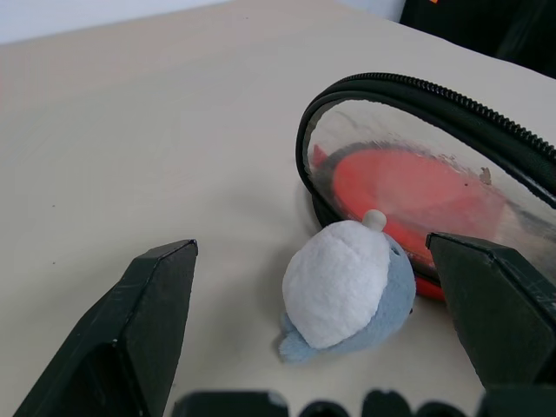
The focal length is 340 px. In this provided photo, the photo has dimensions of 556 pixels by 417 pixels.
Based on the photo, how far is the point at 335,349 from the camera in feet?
0.572

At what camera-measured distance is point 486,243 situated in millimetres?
83

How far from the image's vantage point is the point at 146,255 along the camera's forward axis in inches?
3.17

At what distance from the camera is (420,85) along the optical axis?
0.459 ft

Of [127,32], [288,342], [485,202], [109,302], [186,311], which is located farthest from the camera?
[127,32]

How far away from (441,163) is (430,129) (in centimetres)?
1.5

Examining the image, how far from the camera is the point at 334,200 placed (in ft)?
0.733

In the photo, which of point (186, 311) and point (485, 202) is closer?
point (186, 311)

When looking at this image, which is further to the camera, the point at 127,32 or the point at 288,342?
the point at 127,32

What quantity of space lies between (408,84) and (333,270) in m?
0.090

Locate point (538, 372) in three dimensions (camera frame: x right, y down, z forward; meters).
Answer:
(0.049, 0.030, 0.063)

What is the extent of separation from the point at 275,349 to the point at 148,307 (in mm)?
138

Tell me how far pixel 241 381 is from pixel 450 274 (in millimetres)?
131

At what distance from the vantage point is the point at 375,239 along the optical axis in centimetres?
17.3

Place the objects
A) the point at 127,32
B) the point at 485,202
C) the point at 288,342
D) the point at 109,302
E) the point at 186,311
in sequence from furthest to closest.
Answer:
the point at 127,32 → the point at 288,342 → the point at 485,202 → the point at 186,311 → the point at 109,302

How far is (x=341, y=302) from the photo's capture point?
163 millimetres

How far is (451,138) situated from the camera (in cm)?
13.6

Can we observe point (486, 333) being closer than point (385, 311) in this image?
Yes

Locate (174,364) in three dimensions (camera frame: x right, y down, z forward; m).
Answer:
(-0.025, 0.036, 0.080)

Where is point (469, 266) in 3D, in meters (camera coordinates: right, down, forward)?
(0.047, 0.014, 0.083)

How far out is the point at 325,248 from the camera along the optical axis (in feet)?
0.566

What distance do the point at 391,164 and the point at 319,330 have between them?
8.9 cm

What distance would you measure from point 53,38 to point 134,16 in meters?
0.128
